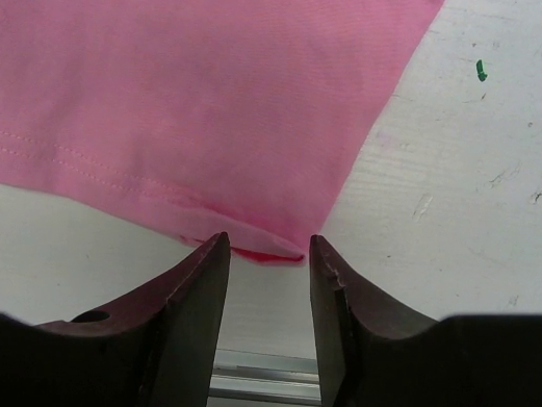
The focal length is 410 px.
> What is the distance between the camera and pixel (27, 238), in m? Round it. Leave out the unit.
0.19
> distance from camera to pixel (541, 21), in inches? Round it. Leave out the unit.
6
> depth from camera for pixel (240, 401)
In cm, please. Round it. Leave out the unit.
23
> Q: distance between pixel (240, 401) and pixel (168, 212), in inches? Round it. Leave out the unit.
5
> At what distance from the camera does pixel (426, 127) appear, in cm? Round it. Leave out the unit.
16
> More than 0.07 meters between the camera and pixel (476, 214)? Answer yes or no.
yes
